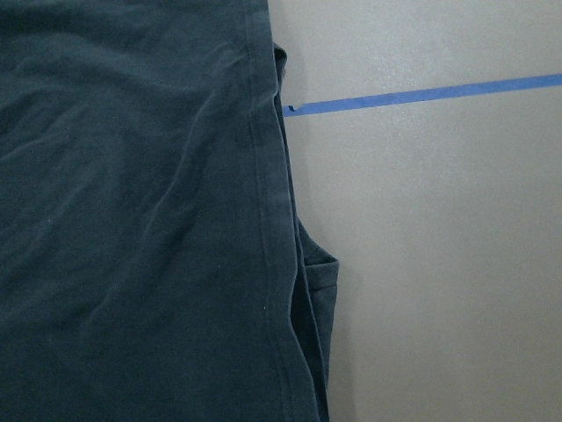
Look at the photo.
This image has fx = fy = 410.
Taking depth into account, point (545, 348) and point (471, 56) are 218 millimeters apart.
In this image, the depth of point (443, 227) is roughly 277 millimeters.
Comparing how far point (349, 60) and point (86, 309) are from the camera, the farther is point (349, 60).
